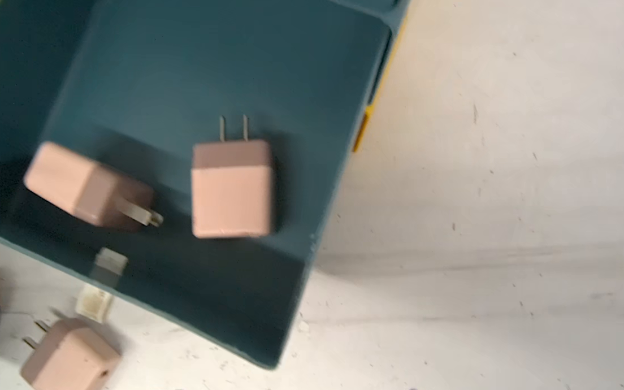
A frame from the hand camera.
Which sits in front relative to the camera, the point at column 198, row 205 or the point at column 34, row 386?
the point at column 198, row 205
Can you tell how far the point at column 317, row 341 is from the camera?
26.6 centimetres
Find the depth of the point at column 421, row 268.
27.8 centimetres
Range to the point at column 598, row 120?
30.5 centimetres
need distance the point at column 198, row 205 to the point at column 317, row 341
13.3 centimetres
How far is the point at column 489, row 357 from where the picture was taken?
26.4 centimetres
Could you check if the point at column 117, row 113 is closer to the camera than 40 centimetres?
yes
